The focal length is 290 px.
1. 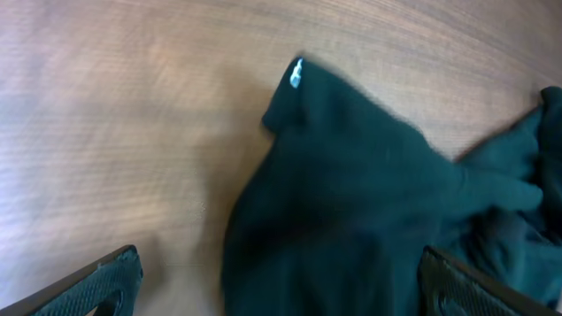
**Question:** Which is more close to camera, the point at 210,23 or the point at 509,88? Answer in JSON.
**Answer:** {"estimate": "point at 210,23"}

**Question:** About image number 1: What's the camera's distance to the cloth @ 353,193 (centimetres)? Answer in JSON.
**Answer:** {"estimate_cm": 13.8}

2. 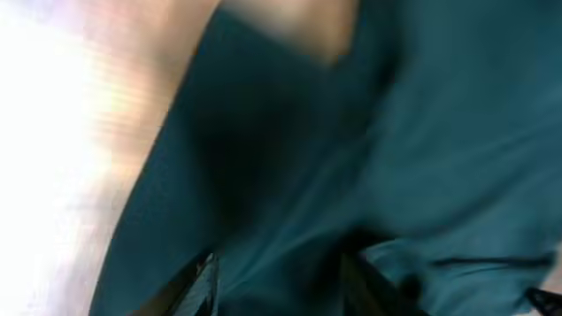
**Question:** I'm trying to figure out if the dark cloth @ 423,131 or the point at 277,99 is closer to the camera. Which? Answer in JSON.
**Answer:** {"estimate": "point at 277,99"}

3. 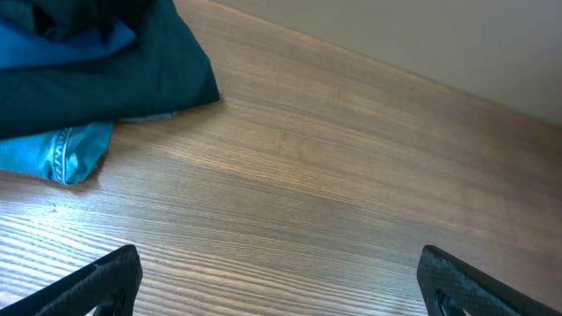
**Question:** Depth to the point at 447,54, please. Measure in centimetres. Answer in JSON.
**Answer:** {"estimate_cm": 63.2}

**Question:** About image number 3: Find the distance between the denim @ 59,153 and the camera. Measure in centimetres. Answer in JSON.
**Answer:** {"estimate_cm": 31.1}

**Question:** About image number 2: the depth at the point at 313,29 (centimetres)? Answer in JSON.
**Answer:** {"estimate_cm": 11.4}

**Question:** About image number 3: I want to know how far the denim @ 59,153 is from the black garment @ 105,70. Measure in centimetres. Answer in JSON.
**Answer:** {"estimate_cm": 10.8}

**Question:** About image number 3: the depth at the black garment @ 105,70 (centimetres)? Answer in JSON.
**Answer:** {"estimate_cm": 33.8}

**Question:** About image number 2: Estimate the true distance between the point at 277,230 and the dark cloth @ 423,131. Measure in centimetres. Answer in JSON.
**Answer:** {"estimate_cm": 9.6}

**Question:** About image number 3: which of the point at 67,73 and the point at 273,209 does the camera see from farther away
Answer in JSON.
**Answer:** {"estimate": "point at 273,209"}

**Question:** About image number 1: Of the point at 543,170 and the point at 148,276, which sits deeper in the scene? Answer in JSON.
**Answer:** {"estimate": "point at 543,170"}

